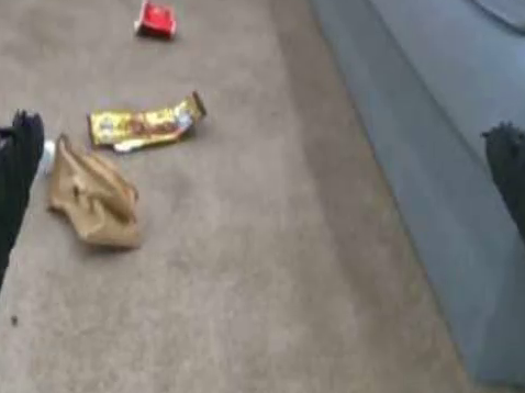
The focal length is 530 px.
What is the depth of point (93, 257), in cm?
70.1
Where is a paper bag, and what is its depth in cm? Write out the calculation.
Location: (96, 194)
Edges: (53, 159), (138, 244)
Size in the image = sqrt((138 - 53)^2 + (244 - 159)^2) = 120 px
True size ≈ 16.5 cm
Distance from the camera = focal length * true size / size in the image = 530 * 16.5 / 120 = 72.9 cm
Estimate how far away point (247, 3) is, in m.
1.497
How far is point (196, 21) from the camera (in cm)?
136.6
